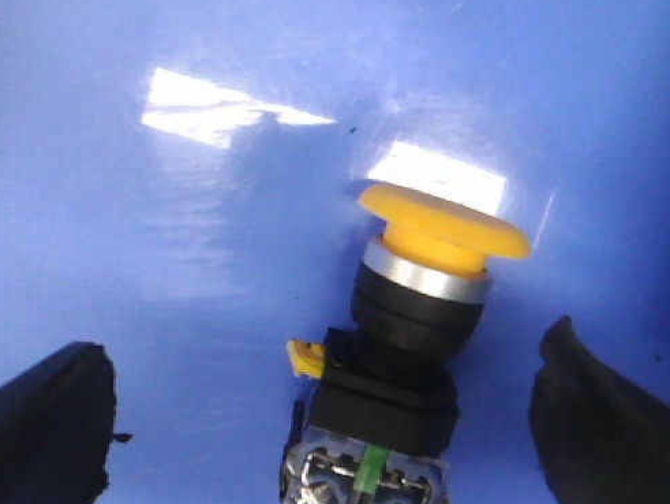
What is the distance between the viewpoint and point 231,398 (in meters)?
0.170

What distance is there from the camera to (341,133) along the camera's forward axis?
6.39 inches

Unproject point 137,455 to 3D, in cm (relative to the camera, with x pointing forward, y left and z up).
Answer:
(17.2, 5.0, -5.2)

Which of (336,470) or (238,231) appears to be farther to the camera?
(238,231)

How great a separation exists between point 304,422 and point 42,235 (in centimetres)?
7.9

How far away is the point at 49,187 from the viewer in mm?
163

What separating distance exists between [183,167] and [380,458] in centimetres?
8.2

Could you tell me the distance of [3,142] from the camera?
16.2 centimetres

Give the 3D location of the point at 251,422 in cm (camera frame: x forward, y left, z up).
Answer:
(17.1, 2.1, -4.3)

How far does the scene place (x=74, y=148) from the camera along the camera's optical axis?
6.39 inches

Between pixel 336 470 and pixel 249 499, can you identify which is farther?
pixel 249 499

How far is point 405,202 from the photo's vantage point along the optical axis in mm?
137

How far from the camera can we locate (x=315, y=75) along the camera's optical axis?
0.161 m

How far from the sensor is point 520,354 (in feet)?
0.555

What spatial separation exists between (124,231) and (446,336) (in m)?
0.082

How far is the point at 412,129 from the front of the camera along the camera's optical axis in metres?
0.162

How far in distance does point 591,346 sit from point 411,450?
5.7 cm

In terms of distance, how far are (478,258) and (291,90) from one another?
0.061m

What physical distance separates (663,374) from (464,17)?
0.101 meters

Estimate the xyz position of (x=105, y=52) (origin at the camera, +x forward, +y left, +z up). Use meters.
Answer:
(0.160, 0.055, 0.048)

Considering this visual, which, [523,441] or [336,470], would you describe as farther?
[523,441]
